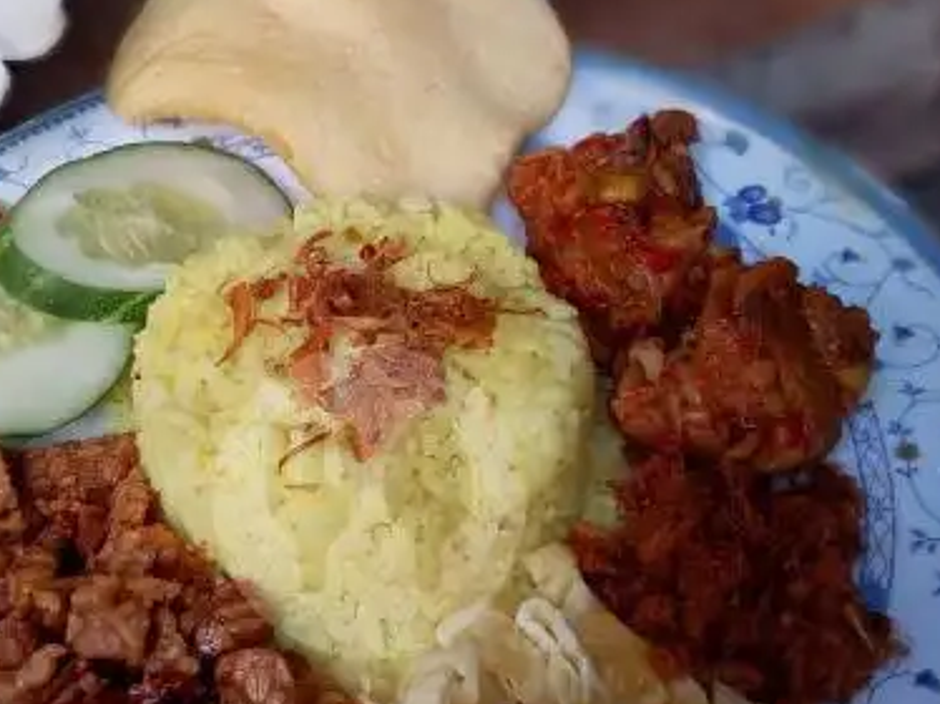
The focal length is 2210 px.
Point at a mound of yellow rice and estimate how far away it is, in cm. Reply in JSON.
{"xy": [385, 504], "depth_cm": 39.5}
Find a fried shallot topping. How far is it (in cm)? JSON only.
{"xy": [365, 335], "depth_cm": 40.4}
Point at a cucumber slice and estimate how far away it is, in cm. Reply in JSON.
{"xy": [124, 227], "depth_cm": 44.2}
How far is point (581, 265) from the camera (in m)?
0.441
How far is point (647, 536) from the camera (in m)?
0.396
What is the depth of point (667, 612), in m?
0.387
